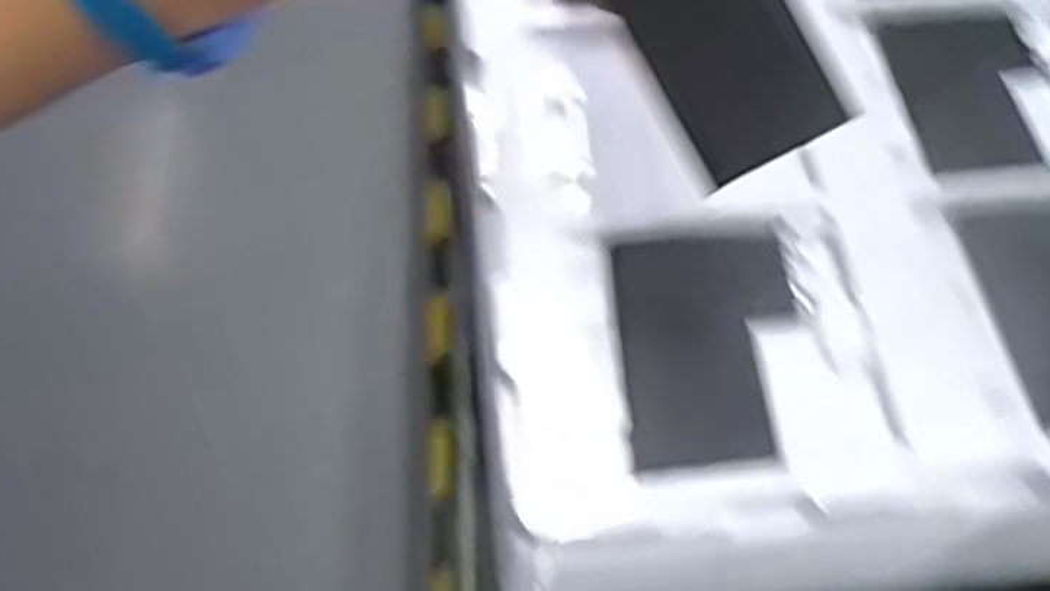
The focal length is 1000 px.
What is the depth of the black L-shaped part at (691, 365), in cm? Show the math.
Endpoints: (701, 227), (701, 467)
Actual size ≈ 8.0 cm
Apparent size = 467 − 227 = 240 px
Depth = focal length × actual size ÷ apparent size = 1000 × 8.0 ÷ 240 = 33.3 cm
